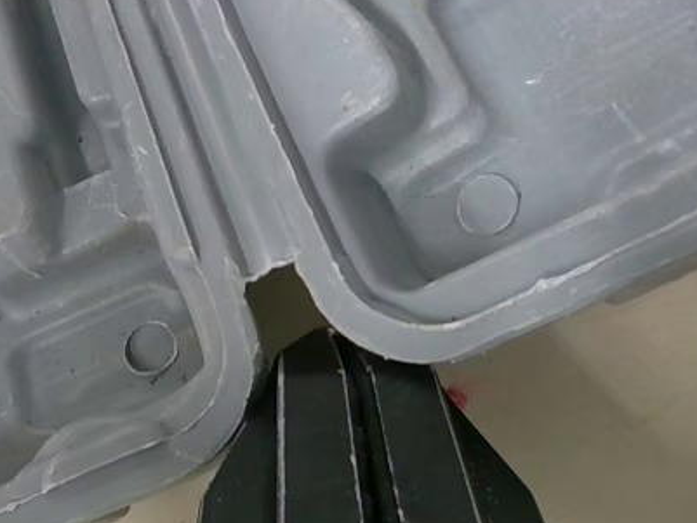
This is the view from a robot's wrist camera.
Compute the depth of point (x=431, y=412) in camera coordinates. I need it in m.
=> 0.073 meters
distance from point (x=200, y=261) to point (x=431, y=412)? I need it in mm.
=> 31 millimeters
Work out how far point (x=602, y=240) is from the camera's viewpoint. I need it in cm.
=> 7.5 centimeters
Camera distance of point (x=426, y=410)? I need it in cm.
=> 7.4 centimeters
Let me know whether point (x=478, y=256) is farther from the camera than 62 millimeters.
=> Yes
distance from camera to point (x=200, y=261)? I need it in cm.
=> 7.9 centimeters
